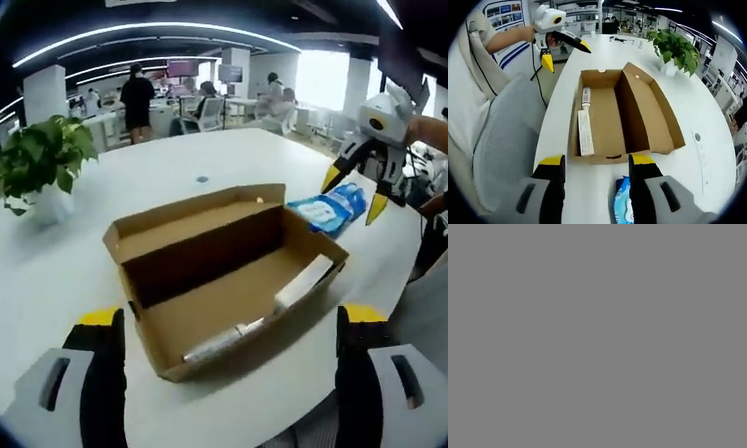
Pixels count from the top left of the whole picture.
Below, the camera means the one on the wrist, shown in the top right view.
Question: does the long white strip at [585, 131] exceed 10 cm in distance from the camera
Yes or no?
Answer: Yes

